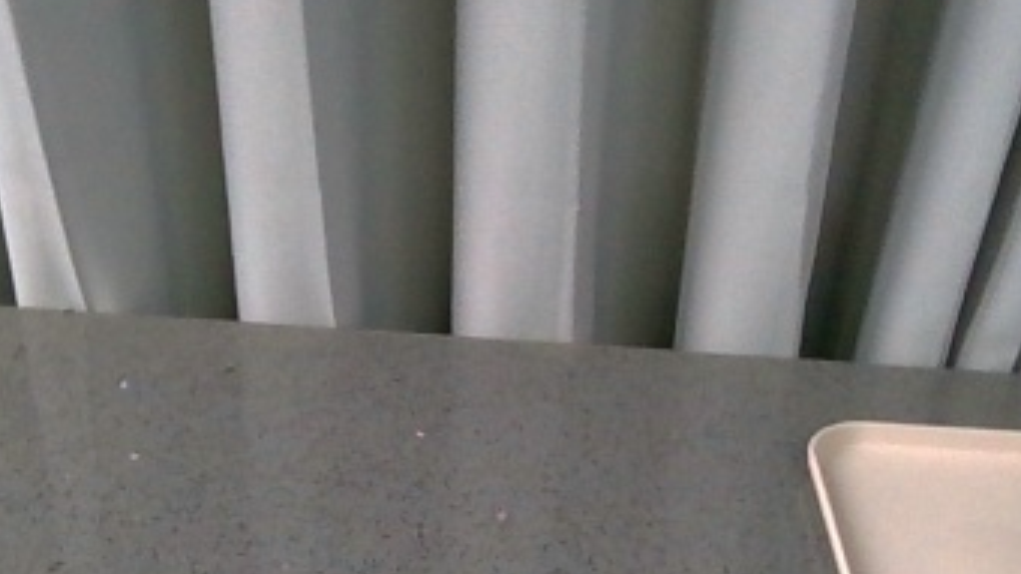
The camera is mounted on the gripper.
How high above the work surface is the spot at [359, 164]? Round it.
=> ~10 cm
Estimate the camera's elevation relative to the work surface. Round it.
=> ~30 cm
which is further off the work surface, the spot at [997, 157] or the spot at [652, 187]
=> the spot at [997, 157]
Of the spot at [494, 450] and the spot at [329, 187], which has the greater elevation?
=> the spot at [329, 187]
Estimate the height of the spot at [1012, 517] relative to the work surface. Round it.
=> ~0 cm
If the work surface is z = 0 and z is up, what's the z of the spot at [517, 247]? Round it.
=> ~6 cm
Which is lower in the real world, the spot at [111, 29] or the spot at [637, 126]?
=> the spot at [637, 126]
